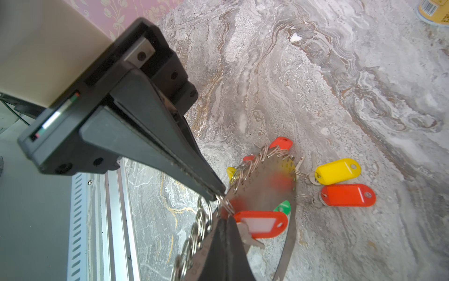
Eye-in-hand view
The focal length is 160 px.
Give me the side offset to the red-tagged key at column 339, row 195, measured from the fingertips. -> Right by 12.4 centimetres.
Sideways distance, fingertips to the yellow tag at column 342, row 170? -> Right by 12.8 centimetres.
i need the depth for the yellow tag at column 342, row 170 -> About 17.1 centimetres.
